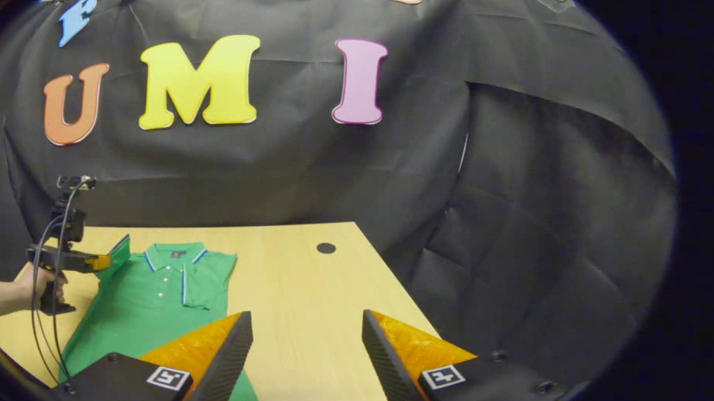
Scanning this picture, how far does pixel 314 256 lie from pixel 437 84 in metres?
0.745

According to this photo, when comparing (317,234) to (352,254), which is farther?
(317,234)

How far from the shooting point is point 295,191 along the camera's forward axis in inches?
28.82

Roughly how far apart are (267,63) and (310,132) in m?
0.264

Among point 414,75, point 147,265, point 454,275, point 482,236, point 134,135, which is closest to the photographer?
point 147,265

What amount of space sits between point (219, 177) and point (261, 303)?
0.421 metres

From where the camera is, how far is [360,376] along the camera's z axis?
1.026ft

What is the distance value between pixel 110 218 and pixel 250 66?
71.9 cm

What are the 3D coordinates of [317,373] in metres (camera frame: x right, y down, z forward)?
(-0.045, 0.319, 0.307)

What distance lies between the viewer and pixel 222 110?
0.556 meters

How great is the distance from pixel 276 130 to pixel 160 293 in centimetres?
55.9

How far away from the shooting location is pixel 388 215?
888mm

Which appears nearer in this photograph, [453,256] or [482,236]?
[482,236]

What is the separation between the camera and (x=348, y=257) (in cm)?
64.5

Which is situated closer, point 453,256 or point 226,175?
point 226,175

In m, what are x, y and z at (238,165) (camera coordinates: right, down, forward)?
(-0.328, -0.117, 0.634)

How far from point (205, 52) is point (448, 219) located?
1.032m

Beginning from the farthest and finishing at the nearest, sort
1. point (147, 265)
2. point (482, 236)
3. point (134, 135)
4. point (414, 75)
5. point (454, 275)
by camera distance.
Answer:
point (454, 275) > point (482, 236) > point (414, 75) > point (134, 135) > point (147, 265)

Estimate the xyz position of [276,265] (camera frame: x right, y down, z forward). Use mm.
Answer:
(-192, 181, 565)

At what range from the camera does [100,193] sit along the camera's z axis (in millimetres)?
462

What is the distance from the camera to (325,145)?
70.4 centimetres

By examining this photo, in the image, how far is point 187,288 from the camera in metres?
0.403

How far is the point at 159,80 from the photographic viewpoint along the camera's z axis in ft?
1.452
